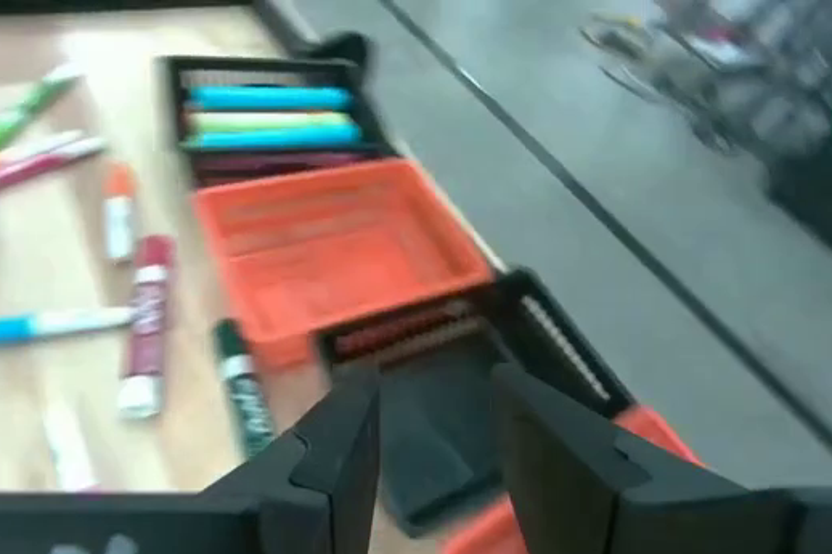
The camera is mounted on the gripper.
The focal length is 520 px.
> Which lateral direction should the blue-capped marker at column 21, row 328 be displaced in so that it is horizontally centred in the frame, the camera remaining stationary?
right
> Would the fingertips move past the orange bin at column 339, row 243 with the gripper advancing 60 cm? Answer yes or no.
yes
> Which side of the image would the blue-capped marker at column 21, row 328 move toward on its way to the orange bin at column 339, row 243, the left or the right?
right
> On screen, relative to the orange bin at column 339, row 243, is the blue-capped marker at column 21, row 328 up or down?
down
